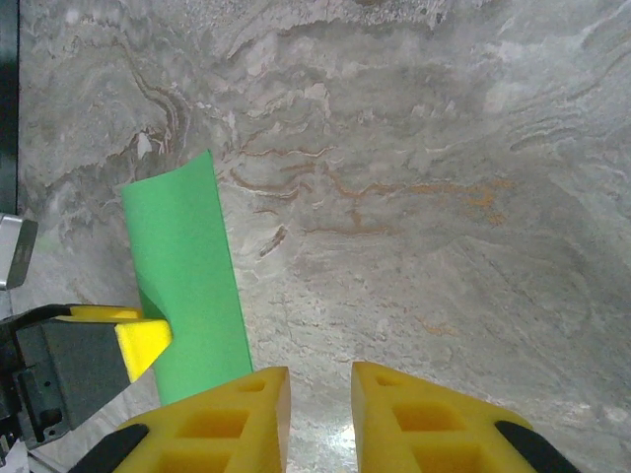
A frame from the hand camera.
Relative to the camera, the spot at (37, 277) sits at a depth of 0.499 meters.
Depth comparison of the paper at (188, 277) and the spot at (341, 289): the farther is the paper at (188, 277).
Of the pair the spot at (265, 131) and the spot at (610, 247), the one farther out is the spot at (265, 131).
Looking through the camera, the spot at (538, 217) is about 0.115 meters away.
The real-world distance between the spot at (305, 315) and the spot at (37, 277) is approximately 0.478 meters.
